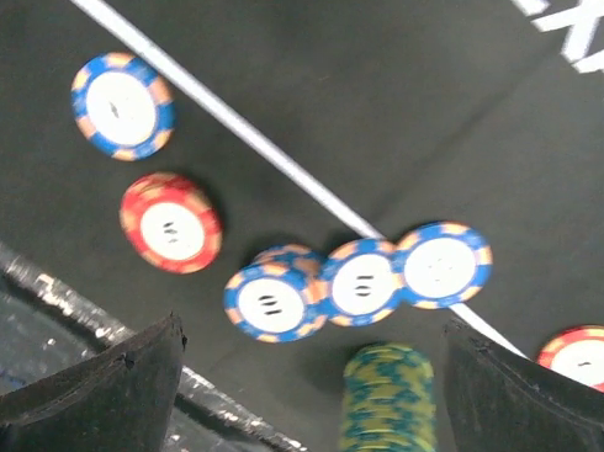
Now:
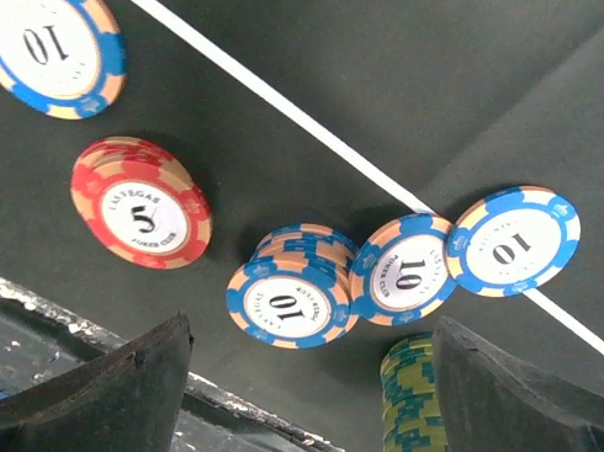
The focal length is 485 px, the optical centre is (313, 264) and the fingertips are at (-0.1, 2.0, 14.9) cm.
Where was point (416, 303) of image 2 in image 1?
[368, 309]
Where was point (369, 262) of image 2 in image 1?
[331, 272]
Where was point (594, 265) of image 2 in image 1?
[504, 287]
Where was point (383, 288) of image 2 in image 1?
[343, 294]
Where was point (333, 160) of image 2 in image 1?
[310, 196]
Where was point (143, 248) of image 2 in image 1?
[167, 255]
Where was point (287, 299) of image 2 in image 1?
[271, 298]
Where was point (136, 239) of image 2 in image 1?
[163, 248]
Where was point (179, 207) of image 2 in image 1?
[199, 223]
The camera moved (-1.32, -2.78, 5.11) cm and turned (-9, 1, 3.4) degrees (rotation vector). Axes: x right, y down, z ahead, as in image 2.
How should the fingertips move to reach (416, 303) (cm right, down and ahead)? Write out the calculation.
Same point in image 1: (368, 309)
Lens distortion: small
Corrected for the turn = (368, 309) rotated by (9, -1, -3.4) degrees = (360, 230)
Shift in y = 230 - 303 = -73 px
Pixels from centre = 230 - 264 = -34 px
Depth = (focal length * move down - pixels from centre * move ahead) / shift = (485 * (-2.78) - (-34) * 5.11) / (-73) = (-1348.3 - (-173.74)) / (-73) = -1174.56 / (-73) = 16.1 cm
Right of the camera = (x - centre x) * depth / focal length = (416 - 313) * 16.1 / 485 = 3.4 cm
Down from the camera = (y - centre y) * depth / focal length = (303 - 264) * 16.1 / 485 = 1.3 cm
From the fingertips = (right, down, depth) - fingertips = (3.4, 1.3, 16.1) - (-0.1, 2.0, 14.9) = (3.5, -0.7, 1.2) cm
Is that point where the fingertips would close? maybe
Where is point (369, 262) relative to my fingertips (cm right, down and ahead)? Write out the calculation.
Same point in image 1: (331, 272)
Lens distortion: small
Corrected for the turn = (331, 272) rotated by (9, -1, -3.4) degrees = (321, 195)
Shift in y = 195 - 262 = -67 px
Pixels from centre = 195 - 264 = -69 px
Depth = (focal length * move down - pixels from centre * move ahead) / shift = (485 * (-2.78) - (-69) * 5.11) / (-67) = (-1348.3 - (-352.59)) / (-67) = -995.71 / (-67) = 14.9 cm
Right of the camera = (x - centre x) * depth / focal length = (369 - 313) * 14.9 / 485 = 1.7 cm
Down from the camera = (y - centre y) * depth / focal length = (262 - 264) * 14.9 / 485 = -0.1 cm
From the fingertips = (right, down, depth) - fingertips = (1.7, -0.1, 14.9) - (-0.1, 2.0, 14.9) = (1.8, -2.1, 0.0) cm
Is that point where the fingertips would close? no
